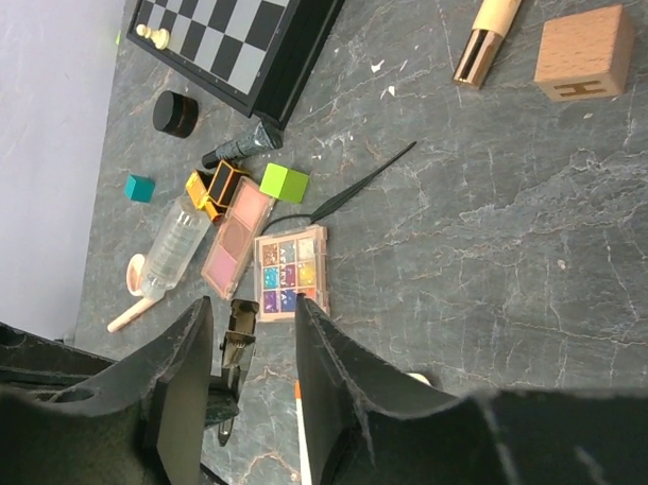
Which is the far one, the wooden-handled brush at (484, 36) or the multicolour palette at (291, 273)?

the multicolour palette

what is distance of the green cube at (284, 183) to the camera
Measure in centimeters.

35.3 centimeters

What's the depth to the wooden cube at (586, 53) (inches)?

8.0 inches

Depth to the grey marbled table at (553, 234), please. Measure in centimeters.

23.1 centimeters

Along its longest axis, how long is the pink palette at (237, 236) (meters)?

0.103 meters

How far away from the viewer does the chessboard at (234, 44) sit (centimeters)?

39.6 centimeters

